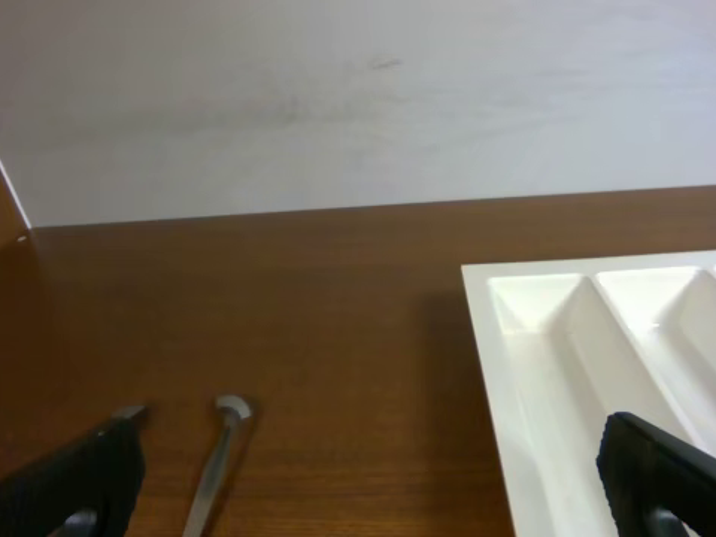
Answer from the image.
Weighing pixel [248, 404] against pixel [470, 475] for camera distance, the nearer is pixel [470, 475].
The camera sees pixel [155, 245] at a depth of 0.590 m.
From the viewpoint of this photo, pixel [73, 431] is 0.340 m away.
Pixel [385, 245] appears at a camera distance of 0.527 m.
The camera sees pixel [595, 33] at a depth of 0.504 m.
Pixel [402, 39] lies at roughly 0.525 m from the camera.
